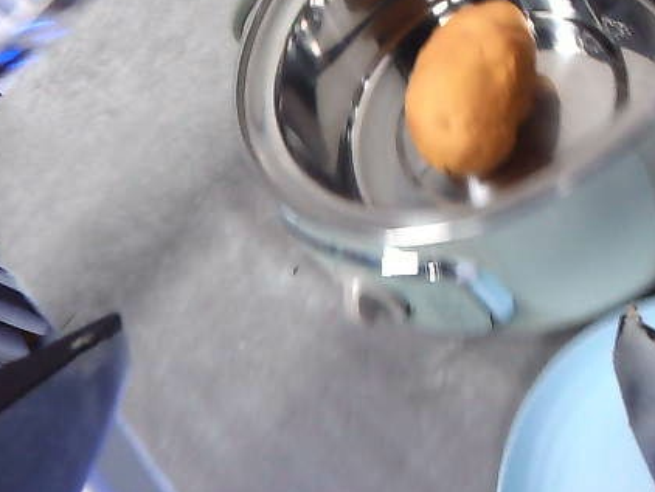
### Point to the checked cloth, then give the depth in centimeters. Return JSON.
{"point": null, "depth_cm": null}

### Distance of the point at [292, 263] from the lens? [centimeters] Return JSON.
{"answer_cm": 48.2}

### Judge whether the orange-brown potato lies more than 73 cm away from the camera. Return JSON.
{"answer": false}

